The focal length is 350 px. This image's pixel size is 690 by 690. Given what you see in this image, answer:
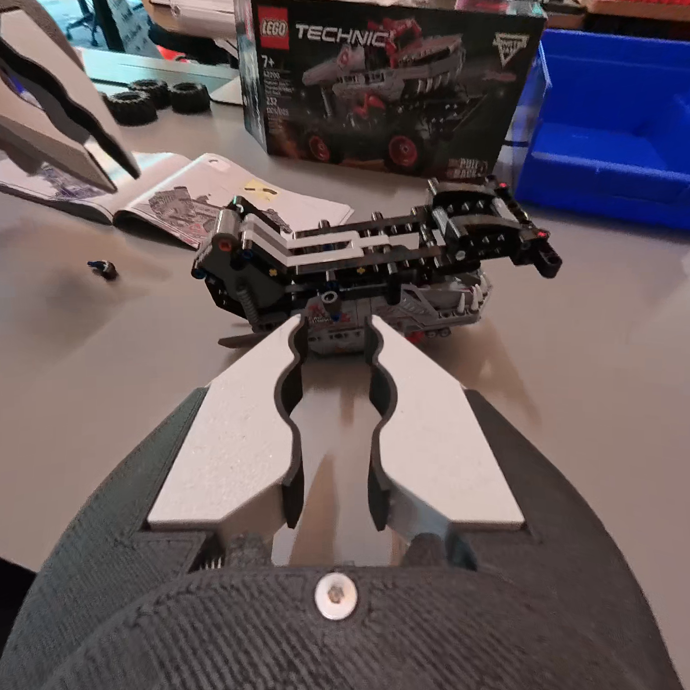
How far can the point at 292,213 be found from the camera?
1.150ft

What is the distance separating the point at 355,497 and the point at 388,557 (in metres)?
0.030

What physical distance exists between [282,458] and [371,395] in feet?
0.151

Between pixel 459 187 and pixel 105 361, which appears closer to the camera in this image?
pixel 459 187

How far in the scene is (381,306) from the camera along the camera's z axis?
0.198 metres

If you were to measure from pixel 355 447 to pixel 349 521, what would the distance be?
3.8cm

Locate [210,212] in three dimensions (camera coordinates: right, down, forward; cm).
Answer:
(-12.7, -12.3, 33.0)

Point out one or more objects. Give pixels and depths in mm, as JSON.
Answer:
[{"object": "grey table", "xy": [52, 384], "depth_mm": 210}, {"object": "blue pin", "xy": [104, 268], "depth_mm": 272}, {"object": "lego box", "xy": [384, 88], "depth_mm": 358}, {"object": "blue bin", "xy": [644, 147], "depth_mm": 498}, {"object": "open booklet", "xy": [188, 202], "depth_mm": 327}, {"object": "part-built lego truck", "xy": [371, 256], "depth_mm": 187}]

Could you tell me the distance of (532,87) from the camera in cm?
39.9

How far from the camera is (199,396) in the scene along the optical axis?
0.089m

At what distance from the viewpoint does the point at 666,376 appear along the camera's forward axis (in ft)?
0.792

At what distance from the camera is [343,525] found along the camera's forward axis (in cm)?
17.0

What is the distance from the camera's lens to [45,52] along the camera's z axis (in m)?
0.213

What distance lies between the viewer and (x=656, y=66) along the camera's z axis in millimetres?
476

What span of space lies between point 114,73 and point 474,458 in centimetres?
85.4

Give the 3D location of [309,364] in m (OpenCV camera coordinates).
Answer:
(-0.024, 0.014, 0.231)

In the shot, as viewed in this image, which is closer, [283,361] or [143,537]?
[143,537]
